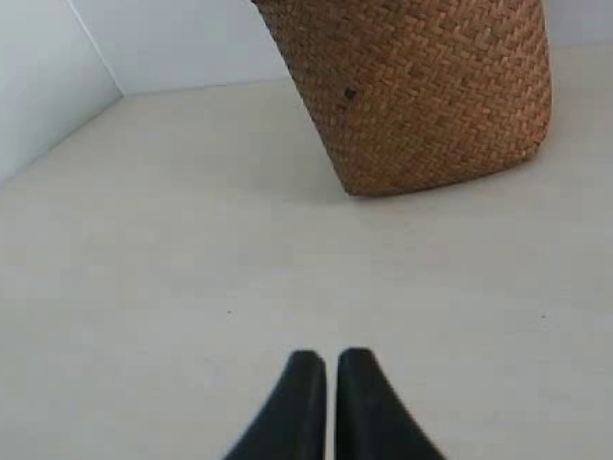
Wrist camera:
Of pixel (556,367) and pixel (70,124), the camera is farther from pixel (70,124).
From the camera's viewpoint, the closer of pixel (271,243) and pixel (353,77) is pixel (353,77).
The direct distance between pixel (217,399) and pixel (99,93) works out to 83 centimetres.
